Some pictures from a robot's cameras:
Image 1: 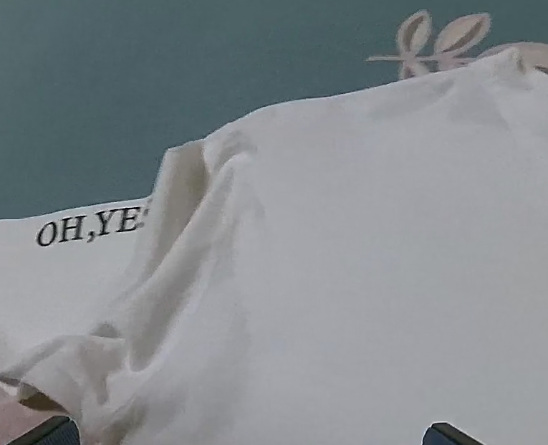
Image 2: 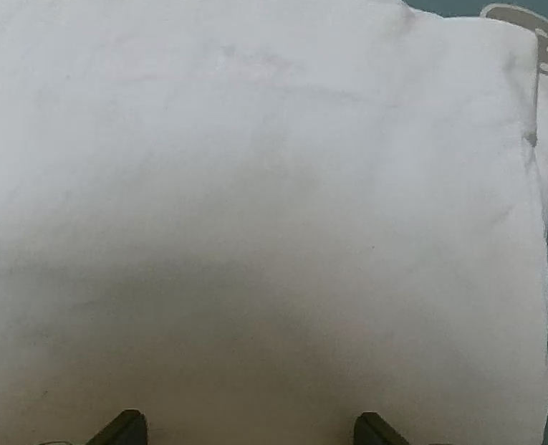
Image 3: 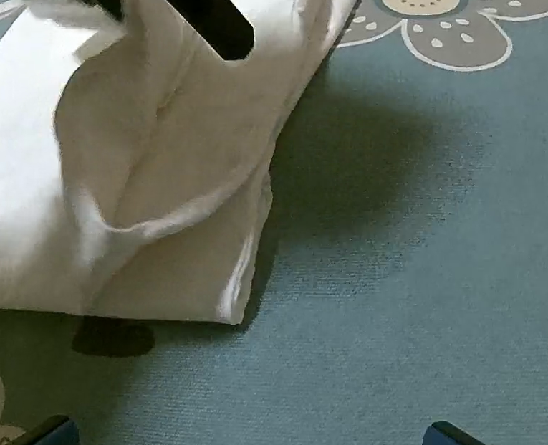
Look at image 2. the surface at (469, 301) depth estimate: 17.0 centimetres
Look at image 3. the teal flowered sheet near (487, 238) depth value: 20.9 centimetres
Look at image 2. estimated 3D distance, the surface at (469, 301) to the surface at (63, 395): 13.9 centimetres
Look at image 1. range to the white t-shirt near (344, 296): 21.3 centimetres
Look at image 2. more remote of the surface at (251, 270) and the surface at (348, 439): The surface at (251, 270)
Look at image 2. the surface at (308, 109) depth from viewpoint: 21.5 centimetres
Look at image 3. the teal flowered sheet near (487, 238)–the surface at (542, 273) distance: 2.7 centimetres
